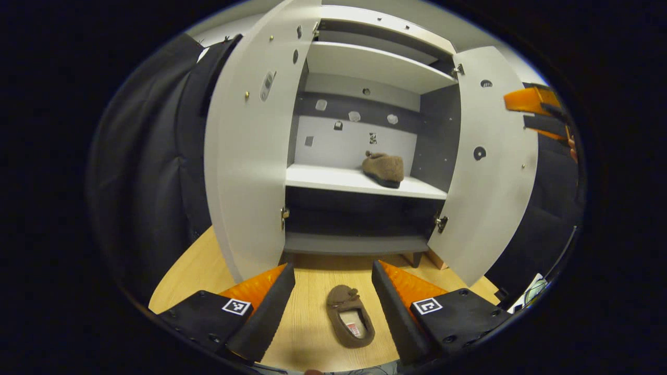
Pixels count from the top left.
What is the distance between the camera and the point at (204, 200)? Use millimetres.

roughly 772 millimetres

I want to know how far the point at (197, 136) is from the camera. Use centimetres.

roughly 58.1 centimetres

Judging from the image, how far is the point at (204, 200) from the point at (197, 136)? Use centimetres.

roughly 42.7 centimetres

